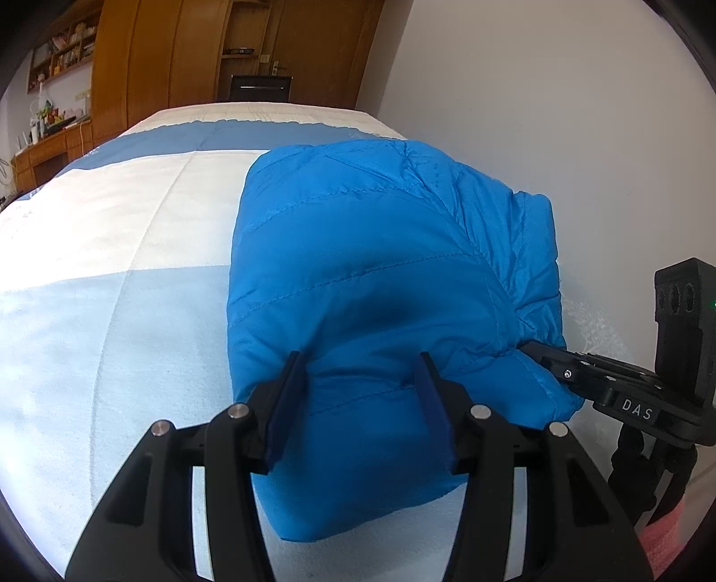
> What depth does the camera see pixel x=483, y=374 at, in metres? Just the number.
0.117
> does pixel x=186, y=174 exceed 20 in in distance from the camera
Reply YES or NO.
NO
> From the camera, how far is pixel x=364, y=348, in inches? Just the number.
4.5
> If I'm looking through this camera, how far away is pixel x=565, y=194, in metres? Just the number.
0.684
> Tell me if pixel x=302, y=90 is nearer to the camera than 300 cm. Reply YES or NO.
YES
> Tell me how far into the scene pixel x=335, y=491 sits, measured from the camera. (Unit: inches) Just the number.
3.1
